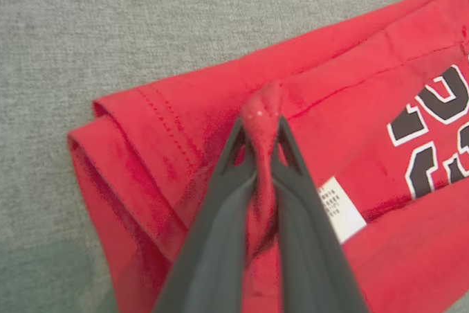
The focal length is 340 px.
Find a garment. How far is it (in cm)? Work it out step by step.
Location: (342, 77)
Edge pixels: (342, 22), (441, 312)
Span in the image = sqrt((441 - 342)^2 + (312 - 22)^2) = 306 px
Actual span ≈ 15.2 cm
Depth = focal length * actual span / span in the image = 340 * 15.2 / 306 = 16.9 cm
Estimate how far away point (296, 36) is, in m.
0.16
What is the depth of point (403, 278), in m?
0.16
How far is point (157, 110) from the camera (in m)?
0.12
